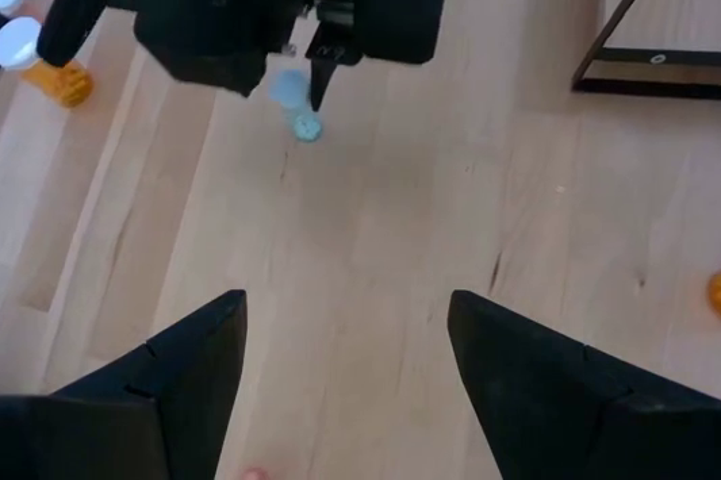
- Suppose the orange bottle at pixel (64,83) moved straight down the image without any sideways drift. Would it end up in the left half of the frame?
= yes
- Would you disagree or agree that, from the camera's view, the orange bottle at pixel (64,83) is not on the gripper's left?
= disagree
